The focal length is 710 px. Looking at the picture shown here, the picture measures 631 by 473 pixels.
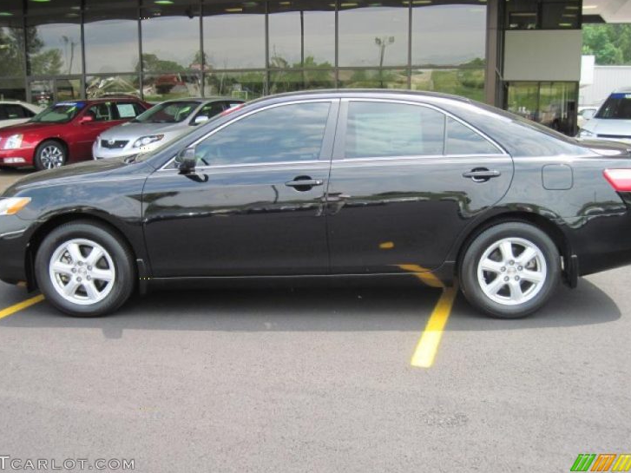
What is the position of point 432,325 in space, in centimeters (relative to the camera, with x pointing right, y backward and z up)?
(84, -513, -63)

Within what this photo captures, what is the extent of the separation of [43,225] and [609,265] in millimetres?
4117

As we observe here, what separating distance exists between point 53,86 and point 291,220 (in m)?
18.7

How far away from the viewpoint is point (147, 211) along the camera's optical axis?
5.12m

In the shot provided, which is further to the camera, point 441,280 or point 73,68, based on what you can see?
point 73,68

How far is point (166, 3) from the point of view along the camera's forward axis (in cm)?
2033

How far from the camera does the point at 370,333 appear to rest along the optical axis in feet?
16.3

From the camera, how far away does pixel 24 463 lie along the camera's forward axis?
3249 millimetres

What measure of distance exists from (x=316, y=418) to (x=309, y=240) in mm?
1680

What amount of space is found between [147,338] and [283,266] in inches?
42.3

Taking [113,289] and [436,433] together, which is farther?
[113,289]

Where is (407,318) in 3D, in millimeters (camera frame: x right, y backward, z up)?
(681, -5293, -604)

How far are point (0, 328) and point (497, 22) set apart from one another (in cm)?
1703

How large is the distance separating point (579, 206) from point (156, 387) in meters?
3.12

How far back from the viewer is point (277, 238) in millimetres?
5081

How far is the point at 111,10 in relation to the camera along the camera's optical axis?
2071 centimetres

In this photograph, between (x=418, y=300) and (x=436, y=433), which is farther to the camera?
(x=418, y=300)

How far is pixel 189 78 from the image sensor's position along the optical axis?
20.3 meters

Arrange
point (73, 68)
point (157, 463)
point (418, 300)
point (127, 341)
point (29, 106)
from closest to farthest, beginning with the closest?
point (157, 463) < point (127, 341) < point (418, 300) < point (29, 106) < point (73, 68)

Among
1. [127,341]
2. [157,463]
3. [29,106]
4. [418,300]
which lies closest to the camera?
[157,463]

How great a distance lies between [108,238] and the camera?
16.9 feet

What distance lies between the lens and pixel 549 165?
5070mm

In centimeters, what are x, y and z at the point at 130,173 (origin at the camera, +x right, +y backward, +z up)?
(-135, -522, 46)
